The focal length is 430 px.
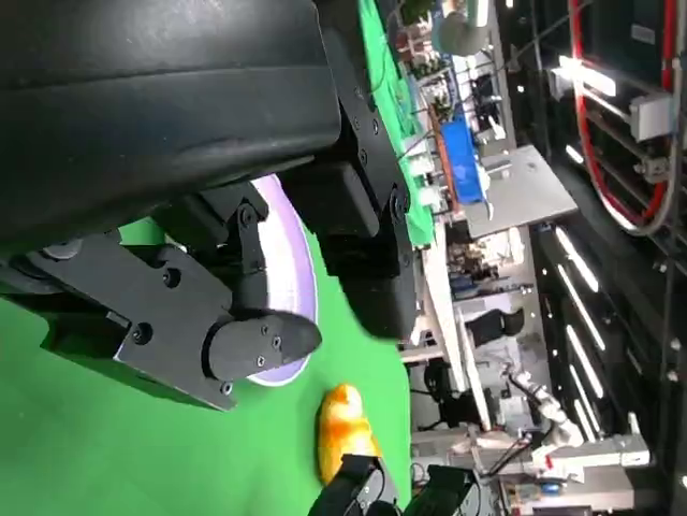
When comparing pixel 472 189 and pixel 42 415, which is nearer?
pixel 42 415

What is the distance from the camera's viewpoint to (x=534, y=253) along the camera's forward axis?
5.617 m

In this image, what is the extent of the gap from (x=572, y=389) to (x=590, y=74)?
390.9 centimetres

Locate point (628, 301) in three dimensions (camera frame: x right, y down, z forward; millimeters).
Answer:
(3316, 498, 4977)

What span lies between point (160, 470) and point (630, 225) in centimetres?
590.6

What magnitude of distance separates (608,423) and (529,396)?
152.33 inches

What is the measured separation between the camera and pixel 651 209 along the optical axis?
459.4cm

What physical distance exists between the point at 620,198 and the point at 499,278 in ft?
5.889

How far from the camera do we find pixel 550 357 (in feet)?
17.850

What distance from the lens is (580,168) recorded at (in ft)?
19.630

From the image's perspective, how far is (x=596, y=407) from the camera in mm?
5243

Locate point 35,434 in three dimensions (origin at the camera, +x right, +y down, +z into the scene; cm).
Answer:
(-12.2, 6.9, 16.3)

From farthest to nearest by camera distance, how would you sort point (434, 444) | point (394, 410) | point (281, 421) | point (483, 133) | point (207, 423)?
point (483, 133) > point (434, 444) > point (394, 410) > point (281, 421) > point (207, 423)

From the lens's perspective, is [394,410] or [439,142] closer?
[394,410]

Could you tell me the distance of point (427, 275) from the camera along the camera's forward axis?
52.17 inches

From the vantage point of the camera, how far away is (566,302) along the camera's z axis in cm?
541.5

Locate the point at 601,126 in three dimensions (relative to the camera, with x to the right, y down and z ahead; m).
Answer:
(3.087, -1.639, 5.125)

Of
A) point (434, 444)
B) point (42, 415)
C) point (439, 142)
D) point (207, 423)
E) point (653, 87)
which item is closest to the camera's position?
point (42, 415)

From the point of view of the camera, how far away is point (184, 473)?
230 mm

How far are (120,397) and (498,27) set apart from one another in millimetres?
6685

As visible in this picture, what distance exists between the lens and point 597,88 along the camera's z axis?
512.1cm

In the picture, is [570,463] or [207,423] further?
[570,463]

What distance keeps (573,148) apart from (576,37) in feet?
5.056
